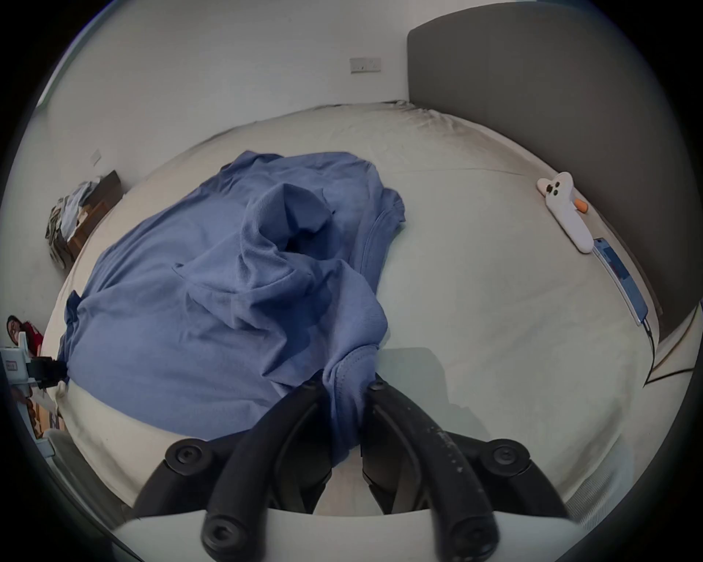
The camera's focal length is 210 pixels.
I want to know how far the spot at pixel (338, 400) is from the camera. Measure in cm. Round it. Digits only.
8
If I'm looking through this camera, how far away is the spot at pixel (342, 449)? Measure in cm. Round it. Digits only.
8
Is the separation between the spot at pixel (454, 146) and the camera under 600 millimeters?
Yep.
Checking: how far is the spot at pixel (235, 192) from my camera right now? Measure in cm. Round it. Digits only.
25
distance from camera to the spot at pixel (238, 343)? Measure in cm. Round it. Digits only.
13
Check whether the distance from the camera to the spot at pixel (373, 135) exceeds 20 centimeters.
Yep.
